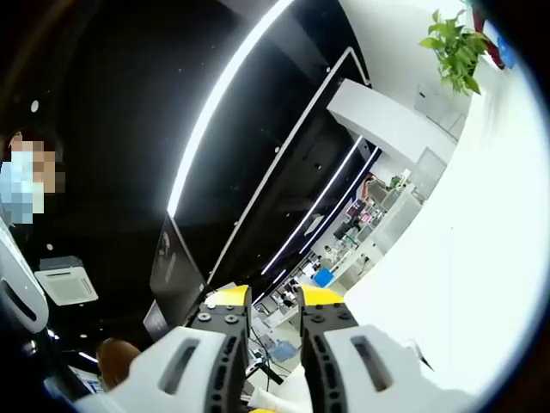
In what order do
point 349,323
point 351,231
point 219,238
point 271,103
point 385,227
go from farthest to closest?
1. point 351,231
2. point 219,238
3. point 271,103
4. point 385,227
5. point 349,323

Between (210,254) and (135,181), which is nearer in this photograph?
(135,181)

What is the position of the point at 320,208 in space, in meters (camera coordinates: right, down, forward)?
(1.295, 0.077, 4.870)

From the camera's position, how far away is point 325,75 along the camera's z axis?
233.8cm

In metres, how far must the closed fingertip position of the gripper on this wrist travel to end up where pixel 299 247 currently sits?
5.39

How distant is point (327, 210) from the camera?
5.18 meters

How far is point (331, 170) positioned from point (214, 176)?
2792 millimetres

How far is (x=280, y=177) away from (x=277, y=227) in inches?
56.55

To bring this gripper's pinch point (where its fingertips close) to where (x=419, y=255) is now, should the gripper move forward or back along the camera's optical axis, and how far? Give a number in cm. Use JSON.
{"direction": "forward", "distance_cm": 31.3}

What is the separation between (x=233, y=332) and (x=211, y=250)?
3.67 meters

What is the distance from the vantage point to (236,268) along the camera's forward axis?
4361mm

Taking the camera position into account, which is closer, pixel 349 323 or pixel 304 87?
pixel 349 323

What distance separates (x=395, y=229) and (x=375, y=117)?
187.6cm

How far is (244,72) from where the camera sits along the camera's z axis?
5.716 ft

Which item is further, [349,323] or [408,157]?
[408,157]

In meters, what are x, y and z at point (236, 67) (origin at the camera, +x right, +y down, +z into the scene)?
(-0.328, -1.255, 1.270)

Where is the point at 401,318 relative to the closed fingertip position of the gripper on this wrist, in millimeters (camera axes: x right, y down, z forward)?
(282, 202, 145)

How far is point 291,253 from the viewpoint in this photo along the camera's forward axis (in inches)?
209.01

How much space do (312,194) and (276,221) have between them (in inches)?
42.66

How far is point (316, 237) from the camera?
530.7cm

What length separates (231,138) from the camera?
227.0 cm

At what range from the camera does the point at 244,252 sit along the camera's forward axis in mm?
4116

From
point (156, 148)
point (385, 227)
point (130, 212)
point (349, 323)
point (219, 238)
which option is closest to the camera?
point (349, 323)

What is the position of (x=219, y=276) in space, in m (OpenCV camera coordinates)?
(-1.336, 1.773, 4.165)

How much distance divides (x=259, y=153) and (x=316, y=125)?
3.863ft

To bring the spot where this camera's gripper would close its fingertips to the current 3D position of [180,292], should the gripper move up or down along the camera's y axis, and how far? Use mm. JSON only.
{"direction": "down", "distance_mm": 275}

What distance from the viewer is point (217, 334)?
0.06 metres
